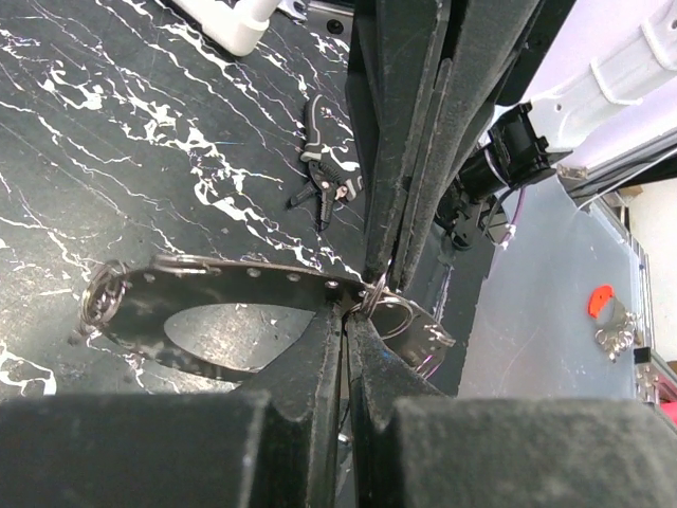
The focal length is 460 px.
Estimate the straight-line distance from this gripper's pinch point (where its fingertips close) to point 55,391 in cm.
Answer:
22.8

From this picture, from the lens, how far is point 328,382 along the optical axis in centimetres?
8.5

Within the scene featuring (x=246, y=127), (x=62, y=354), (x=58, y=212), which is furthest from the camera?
(x=246, y=127)

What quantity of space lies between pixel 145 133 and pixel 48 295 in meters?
0.152

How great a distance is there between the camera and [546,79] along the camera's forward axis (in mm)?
768

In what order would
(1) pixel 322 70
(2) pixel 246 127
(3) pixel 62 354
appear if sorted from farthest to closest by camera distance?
(1) pixel 322 70 → (2) pixel 246 127 → (3) pixel 62 354

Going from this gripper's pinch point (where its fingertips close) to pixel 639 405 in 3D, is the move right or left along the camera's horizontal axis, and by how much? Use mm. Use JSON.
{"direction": "right", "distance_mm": 21}

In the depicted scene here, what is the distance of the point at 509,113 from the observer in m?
0.544

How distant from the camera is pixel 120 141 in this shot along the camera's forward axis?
36.3 centimetres

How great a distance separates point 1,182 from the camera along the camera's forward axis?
0.304 m

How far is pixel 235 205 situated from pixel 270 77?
6.57 inches

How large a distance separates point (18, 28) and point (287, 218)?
0.251 meters

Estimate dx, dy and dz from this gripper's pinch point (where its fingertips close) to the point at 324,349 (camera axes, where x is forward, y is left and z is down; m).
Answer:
(-0.048, 0.005, 0.002)

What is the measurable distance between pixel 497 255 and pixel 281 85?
0.362 meters

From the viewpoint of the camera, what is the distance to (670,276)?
256.2 centimetres

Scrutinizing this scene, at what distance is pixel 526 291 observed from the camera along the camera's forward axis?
0.639m

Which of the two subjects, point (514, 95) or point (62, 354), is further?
point (62, 354)

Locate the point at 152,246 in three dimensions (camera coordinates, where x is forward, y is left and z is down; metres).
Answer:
(0.349, 0.140, -0.006)

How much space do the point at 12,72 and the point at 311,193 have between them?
0.253 meters

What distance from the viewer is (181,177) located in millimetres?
384

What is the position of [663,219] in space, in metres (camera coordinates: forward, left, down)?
(2.861, -2.096, -0.221)

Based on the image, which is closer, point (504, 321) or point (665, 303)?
point (504, 321)

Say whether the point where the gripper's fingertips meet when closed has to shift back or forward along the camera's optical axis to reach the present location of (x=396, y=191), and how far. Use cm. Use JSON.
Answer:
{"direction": "back", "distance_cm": 3.9}

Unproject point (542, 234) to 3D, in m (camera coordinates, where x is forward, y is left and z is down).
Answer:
(0.728, -0.329, -0.032)

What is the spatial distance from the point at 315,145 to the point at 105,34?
209mm

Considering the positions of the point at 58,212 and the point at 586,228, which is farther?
the point at 586,228

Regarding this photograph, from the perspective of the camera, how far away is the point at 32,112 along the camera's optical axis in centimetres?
33.1
